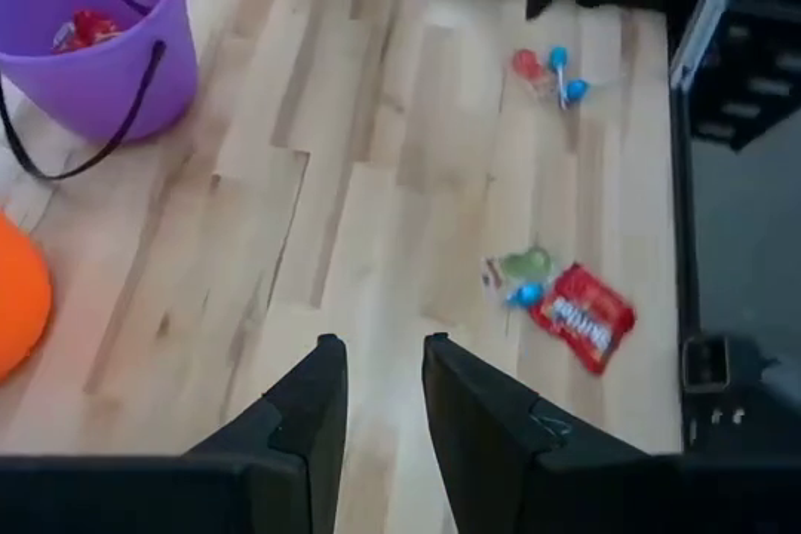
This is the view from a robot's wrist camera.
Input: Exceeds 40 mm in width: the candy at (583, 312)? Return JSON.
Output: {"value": true}
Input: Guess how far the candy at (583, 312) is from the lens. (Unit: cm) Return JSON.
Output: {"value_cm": 41.6}
